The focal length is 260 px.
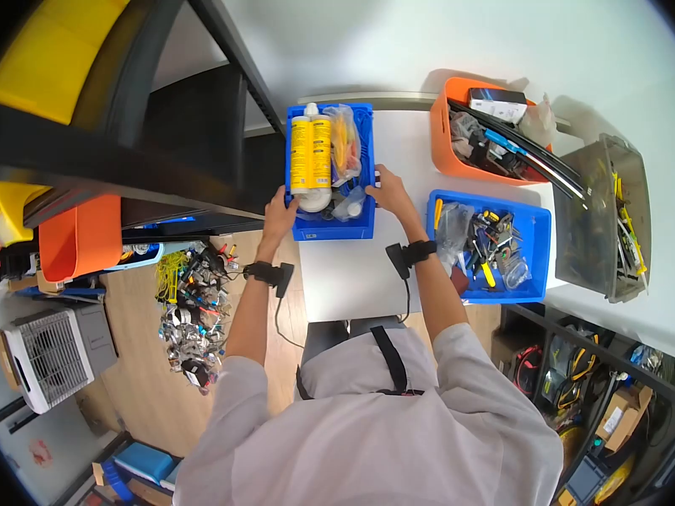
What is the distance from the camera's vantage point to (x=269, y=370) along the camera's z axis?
1499 millimetres

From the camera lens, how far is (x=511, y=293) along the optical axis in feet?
2.255

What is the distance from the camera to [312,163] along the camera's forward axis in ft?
1.739

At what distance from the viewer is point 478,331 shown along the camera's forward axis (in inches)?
59.03

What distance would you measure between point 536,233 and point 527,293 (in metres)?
0.200

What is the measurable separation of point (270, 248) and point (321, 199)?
0.579 ft

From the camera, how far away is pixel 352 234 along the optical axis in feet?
2.127

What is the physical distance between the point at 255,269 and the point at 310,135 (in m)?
0.311

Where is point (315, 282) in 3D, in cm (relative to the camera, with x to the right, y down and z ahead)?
(-5.9, 7.9, 69.8)

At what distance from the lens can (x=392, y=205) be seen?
462mm

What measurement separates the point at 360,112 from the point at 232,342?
1.750 feet

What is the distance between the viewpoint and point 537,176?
0.603 m

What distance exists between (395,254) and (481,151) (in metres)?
0.370

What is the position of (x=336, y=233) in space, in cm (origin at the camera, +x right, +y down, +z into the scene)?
(-0.2, -4.8, 65.0)

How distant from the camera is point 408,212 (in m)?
0.452

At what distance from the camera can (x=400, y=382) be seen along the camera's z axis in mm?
443

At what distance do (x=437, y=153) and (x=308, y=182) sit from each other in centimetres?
35.6

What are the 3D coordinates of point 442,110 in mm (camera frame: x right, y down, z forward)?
(264, -364, 551)
